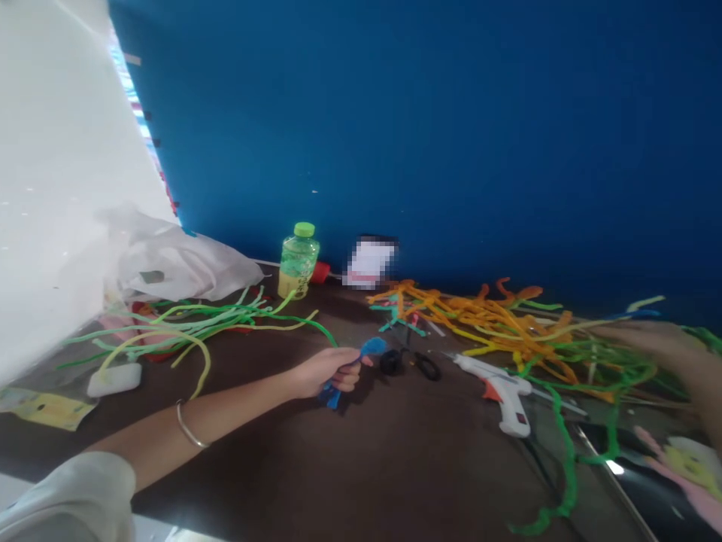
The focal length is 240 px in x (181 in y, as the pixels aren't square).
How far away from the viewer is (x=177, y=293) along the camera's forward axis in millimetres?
342

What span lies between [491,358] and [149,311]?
0.639 m

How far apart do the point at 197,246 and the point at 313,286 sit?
0.268 meters

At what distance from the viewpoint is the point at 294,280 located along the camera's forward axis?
0.412m

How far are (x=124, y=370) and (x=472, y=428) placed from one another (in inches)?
18.83

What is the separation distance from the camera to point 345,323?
468 millimetres

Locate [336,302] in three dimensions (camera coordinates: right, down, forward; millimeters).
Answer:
(-52, 88, 508)

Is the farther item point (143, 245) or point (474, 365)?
point (474, 365)

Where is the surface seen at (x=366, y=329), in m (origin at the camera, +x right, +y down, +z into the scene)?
(0.008, 0.145, 0.466)

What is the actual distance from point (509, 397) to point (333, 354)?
26.6 centimetres

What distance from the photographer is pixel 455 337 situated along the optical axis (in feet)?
1.691

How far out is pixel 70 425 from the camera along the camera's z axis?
0.669 feet

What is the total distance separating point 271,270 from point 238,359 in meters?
0.247

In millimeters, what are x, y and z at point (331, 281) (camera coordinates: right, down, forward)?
(-67, 33, 548)

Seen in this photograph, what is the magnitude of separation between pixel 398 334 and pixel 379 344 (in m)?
0.101

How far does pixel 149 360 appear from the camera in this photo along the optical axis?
0.944 feet

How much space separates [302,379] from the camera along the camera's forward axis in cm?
30.4

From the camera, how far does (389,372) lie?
1.328 feet

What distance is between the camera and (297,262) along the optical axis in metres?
0.377
